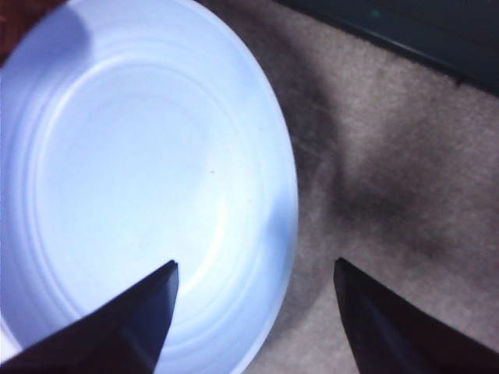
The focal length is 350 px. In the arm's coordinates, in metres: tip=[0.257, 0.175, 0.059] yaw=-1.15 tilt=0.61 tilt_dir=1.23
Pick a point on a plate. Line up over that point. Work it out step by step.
Plate: at (139, 171)
Going straight down, the gripper lands at: (278, 262)
Offset right in the picture ≈ -0.081 m
Offset up in the picture ≈ 0.039 m
Picture right, in the arm's axes = (cos(yaw), sin(yaw)) = (cos(-1.15), sin(-1.15)) = (0.408, -0.913)
Picture up, in the arm's axes = (-sin(yaw), cos(yaw)) = (0.913, 0.408)
Move = offset right × picture right + offset up × picture up = -0.081 × (0.408, -0.913) + 0.039 × (0.913, 0.408) = (0.003, 0.090) m
New position = tip + move = (0.257, 0.175) + (0.003, 0.090) = (0.260, 0.265) m
Length of the move = √(0.003² + 0.090²) = 0.090 m
Lined up to begin with (within 0.02 m)? 0.090 ≥ 0.02, so no
